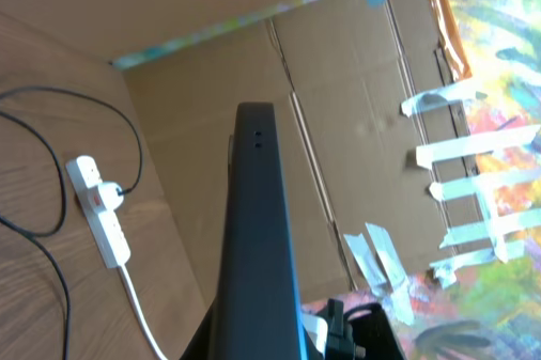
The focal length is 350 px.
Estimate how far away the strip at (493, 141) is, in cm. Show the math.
True span ≈ 33.4 cm
Opposite edges: (416, 159), (537, 132)
Span in pixels = √((537 - 416)² + (159 - 132)²) = 124 px
Distance = focal length × true span / span in pixels = 350 × 33.4 / 124 = 94.3 cm
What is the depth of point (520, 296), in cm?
100.4
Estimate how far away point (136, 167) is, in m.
0.886
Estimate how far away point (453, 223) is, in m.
0.986
